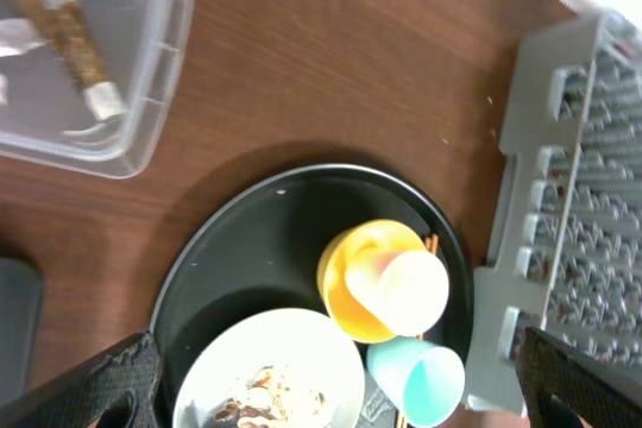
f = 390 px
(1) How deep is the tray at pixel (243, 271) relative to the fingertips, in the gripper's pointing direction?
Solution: 23.0 cm
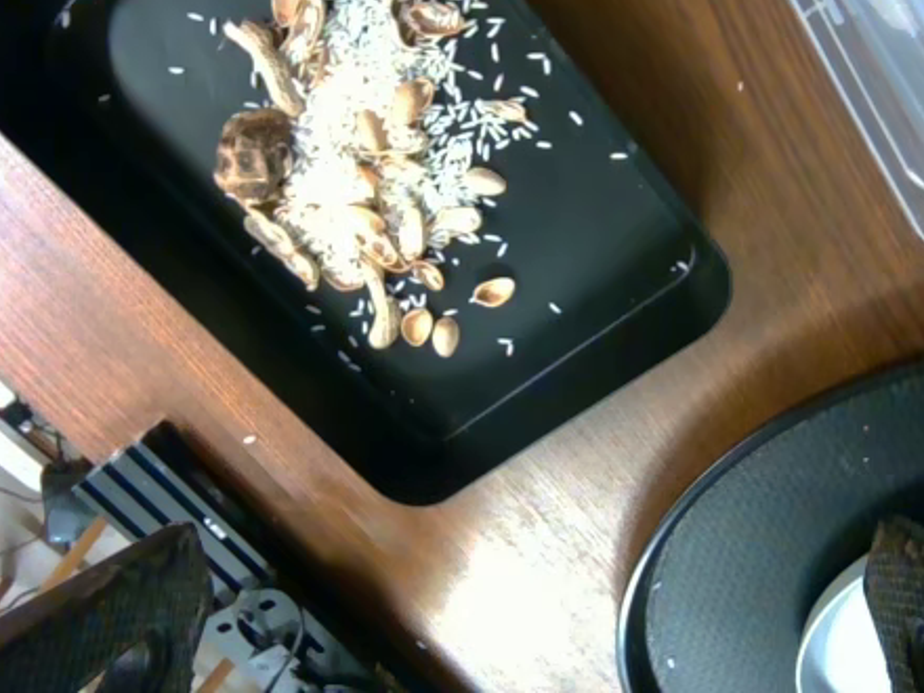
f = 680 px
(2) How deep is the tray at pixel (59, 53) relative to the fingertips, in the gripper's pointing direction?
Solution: 23.3 cm
